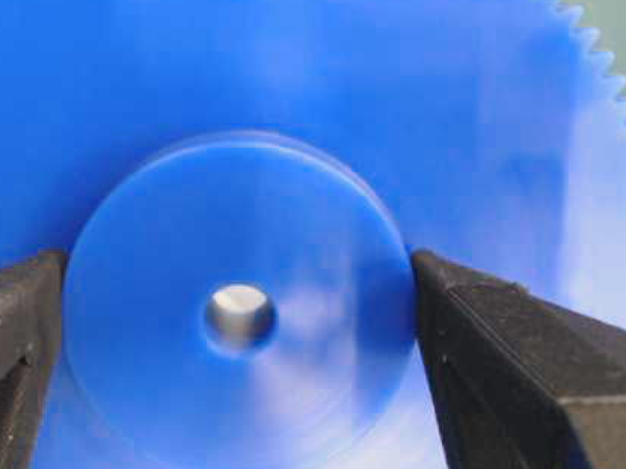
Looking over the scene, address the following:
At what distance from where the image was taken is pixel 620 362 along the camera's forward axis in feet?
0.353

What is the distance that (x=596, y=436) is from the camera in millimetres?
93

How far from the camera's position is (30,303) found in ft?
0.462

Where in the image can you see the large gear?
(251, 80)

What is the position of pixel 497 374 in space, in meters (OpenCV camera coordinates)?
(0.022, 0.017, 0.117)

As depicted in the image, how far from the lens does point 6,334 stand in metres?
0.132

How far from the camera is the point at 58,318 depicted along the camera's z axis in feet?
0.517

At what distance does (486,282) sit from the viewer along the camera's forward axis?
14.1 centimetres

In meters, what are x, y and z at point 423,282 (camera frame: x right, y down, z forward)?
(0.017, 0.008, 0.151)

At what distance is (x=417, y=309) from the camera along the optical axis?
15.8 centimetres

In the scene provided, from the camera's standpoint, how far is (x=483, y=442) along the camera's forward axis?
0.134m
